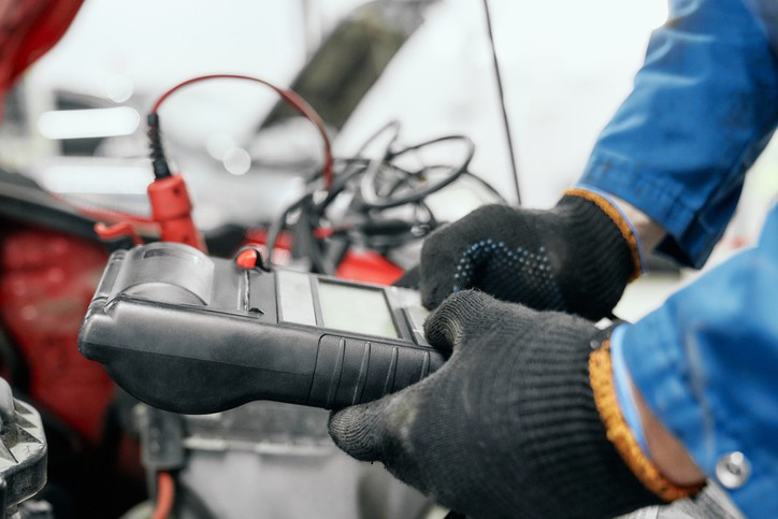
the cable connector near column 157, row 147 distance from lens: 65.3 centimetres.
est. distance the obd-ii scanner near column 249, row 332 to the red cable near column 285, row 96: 24.6 centimetres.
